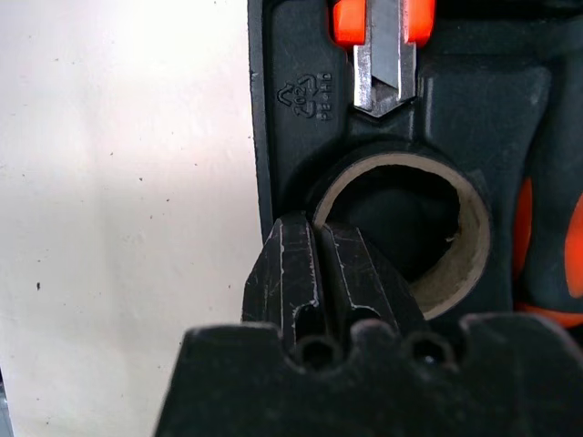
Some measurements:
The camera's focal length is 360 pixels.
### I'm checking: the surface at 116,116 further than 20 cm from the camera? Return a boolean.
false

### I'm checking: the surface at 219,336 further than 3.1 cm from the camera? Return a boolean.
true

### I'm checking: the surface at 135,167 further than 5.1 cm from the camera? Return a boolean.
true

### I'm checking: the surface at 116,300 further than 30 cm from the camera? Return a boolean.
false

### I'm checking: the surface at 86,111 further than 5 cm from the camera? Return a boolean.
true

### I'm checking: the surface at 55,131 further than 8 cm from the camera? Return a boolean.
true

